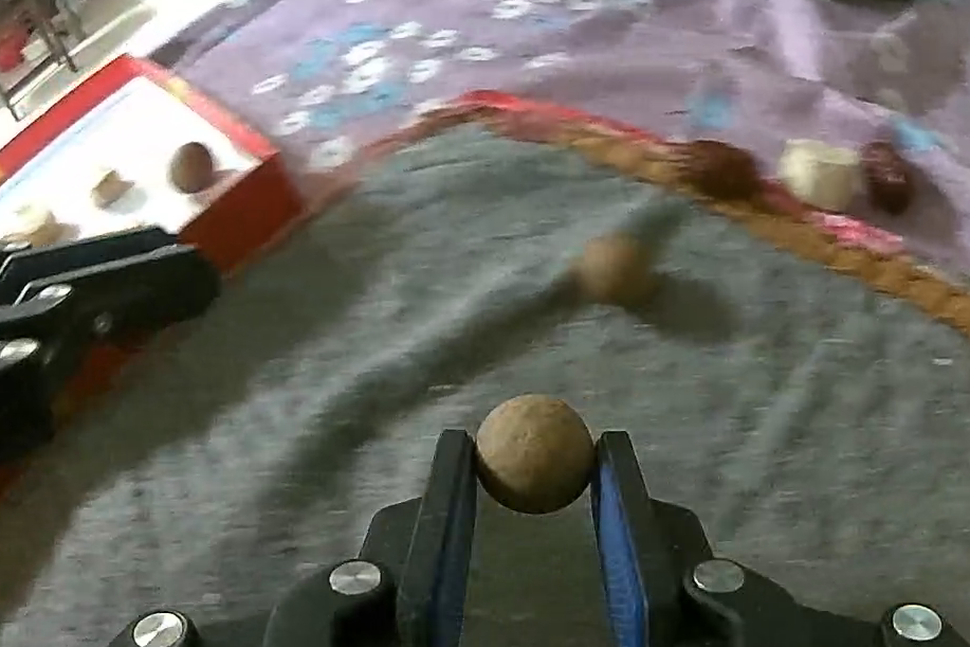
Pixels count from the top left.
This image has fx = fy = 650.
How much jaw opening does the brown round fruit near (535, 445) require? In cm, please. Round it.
2

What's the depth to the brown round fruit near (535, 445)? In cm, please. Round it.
11

